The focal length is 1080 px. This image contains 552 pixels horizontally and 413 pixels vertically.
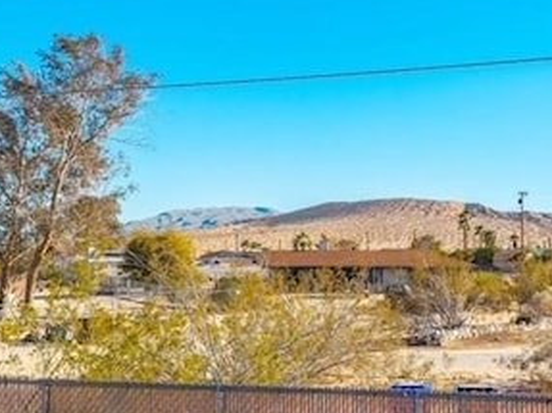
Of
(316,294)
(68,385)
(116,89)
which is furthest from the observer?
(116,89)

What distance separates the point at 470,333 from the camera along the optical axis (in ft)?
144

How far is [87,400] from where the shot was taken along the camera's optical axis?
9.41 metres

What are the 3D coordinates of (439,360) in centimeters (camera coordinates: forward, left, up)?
(3359, -514, -485)

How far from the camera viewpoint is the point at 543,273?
174 ft

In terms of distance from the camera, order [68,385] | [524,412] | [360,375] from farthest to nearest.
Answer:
1. [360,375]
2. [68,385]
3. [524,412]

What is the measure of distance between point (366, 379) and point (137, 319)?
6.63m

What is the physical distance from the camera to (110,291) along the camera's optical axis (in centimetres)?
7767

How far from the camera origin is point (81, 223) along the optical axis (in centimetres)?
4821

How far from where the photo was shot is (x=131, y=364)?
12837 mm

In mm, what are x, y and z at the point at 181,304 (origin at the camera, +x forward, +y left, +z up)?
(18022, 1548, -1627)

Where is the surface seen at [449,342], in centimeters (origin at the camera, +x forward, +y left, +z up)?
(4085, -663, -524)

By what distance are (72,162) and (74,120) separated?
1.86m

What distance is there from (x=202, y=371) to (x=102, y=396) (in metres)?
4.78

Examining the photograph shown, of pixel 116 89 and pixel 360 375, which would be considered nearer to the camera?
pixel 360 375

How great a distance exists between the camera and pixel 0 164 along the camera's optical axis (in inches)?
1911

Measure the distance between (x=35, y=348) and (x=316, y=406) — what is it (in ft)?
24.5

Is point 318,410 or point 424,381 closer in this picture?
point 318,410

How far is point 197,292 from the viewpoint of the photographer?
58.6 ft

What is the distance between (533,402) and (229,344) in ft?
26.2

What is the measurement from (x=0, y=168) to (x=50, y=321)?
3568 centimetres

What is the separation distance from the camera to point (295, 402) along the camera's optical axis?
8553mm

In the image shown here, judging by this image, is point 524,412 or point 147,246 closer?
point 524,412
